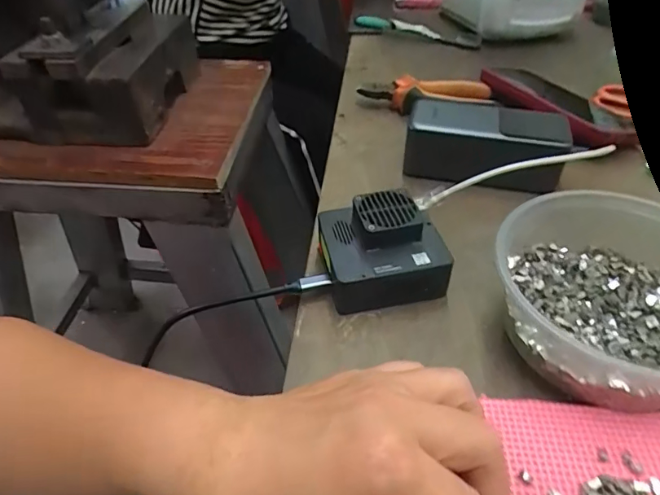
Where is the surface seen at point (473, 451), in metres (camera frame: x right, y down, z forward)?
(0.055, 0.078, 0.181)

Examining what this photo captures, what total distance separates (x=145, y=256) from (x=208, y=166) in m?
0.68

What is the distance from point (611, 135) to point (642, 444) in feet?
1.00

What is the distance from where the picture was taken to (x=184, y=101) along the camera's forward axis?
618 millimetres

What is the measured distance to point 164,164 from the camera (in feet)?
1.70

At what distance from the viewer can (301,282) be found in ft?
1.04

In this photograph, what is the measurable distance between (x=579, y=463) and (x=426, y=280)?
128mm

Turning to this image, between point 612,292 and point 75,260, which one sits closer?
point 612,292

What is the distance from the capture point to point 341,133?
486mm

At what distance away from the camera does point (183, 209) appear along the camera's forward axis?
524mm

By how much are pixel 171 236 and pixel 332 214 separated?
0.952 feet

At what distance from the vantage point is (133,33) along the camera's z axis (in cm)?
56.7

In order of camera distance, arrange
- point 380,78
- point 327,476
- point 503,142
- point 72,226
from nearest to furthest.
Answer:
point 327,476 < point 503,142 < point 380,78 < point 72,226

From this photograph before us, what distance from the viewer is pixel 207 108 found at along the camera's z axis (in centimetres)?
62.7

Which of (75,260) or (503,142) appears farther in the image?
(75,260)

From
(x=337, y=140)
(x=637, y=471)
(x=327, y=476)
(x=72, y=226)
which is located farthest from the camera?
(x=72, y=226)

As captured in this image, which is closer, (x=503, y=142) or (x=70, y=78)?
(x=503, y=142)

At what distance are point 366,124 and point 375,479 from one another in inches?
15.90

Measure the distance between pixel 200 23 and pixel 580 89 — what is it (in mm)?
686

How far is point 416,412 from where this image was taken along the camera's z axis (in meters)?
0.18

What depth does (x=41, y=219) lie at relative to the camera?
991 millimetres

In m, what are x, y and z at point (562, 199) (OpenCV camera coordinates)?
(0.148, -0.030, 0.301)

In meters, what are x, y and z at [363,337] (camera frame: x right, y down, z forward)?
(0.021, 0.058, 0.305)
